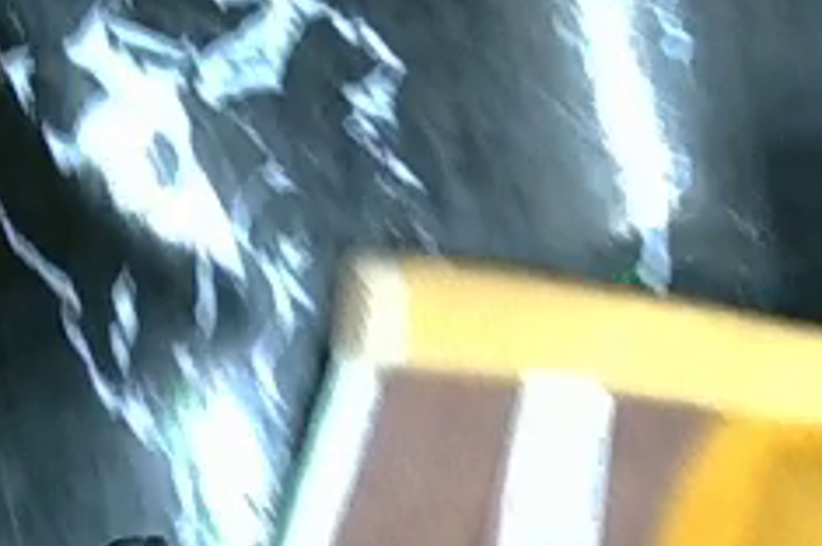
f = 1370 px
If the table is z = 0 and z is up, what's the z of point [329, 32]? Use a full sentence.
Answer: Measured up from the table, point [329, 32] is at 0.0 cm.
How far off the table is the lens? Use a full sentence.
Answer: The camera is 19.2 cm above the table.
